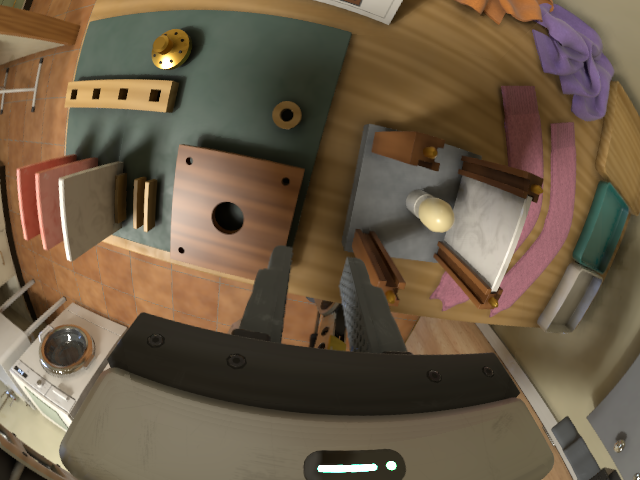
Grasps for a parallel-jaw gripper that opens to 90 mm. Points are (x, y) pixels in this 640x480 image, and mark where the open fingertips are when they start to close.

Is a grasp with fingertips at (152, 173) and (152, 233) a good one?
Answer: Yes

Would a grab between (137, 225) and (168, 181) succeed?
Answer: No

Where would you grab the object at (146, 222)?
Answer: [[151, 233], [154, 172]]

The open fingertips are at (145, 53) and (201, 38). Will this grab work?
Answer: Yes

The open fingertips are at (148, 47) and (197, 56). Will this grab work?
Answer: Yes

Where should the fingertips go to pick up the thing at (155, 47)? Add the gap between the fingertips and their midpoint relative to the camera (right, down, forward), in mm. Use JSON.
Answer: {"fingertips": [[149, 66], [196, 34]], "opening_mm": 71, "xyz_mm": [-178, -229, 224]}

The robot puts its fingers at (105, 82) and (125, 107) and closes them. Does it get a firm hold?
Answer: No

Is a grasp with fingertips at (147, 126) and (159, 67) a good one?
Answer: No

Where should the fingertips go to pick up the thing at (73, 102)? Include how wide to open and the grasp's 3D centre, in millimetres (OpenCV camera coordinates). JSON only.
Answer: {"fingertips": [[111, 115], [119, 73]], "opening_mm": 61, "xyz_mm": [-280, -199, 243]}

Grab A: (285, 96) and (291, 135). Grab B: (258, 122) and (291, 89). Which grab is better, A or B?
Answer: A

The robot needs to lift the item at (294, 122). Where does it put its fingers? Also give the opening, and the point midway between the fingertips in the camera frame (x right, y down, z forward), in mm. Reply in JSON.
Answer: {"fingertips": [[271, 133], [303, 99]], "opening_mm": 54, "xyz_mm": [-37, -142, 278]}

